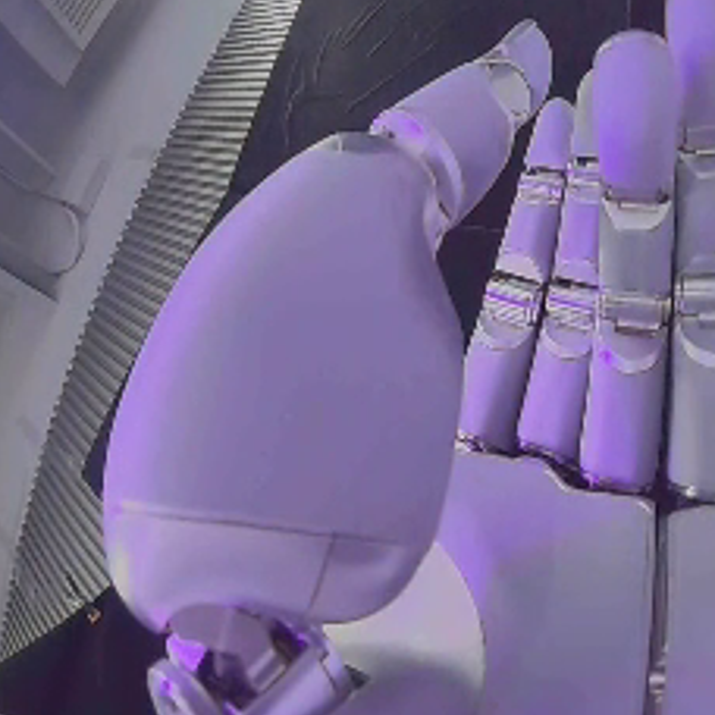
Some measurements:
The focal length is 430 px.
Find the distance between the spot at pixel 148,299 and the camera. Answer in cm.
approximately 108.9 cm

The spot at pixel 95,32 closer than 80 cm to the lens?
no

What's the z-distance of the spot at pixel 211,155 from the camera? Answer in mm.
approximately 1127 mm

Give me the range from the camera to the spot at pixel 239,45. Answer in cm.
approximately 123.2 cm

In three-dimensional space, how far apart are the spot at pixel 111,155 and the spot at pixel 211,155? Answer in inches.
approximately 21.0 in

